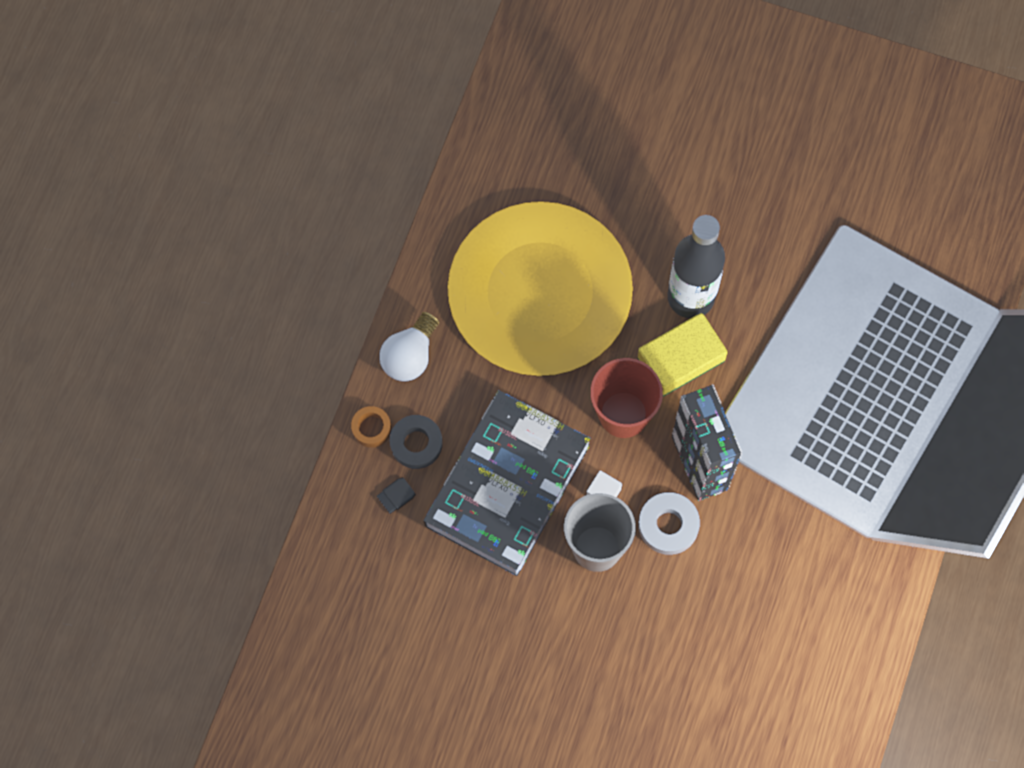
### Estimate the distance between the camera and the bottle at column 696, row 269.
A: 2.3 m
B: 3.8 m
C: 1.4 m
A

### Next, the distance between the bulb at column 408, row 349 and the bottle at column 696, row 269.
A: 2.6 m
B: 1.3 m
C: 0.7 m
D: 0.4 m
D

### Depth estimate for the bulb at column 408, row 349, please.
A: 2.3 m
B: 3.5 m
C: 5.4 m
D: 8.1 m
A

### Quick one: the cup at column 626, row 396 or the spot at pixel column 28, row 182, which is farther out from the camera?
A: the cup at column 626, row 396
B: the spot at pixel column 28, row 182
B

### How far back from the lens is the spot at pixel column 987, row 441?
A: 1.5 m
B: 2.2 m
B

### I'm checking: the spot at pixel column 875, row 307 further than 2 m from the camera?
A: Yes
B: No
A

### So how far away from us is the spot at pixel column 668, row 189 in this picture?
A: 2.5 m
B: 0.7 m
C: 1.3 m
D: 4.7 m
A

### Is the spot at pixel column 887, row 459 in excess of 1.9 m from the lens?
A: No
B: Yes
B

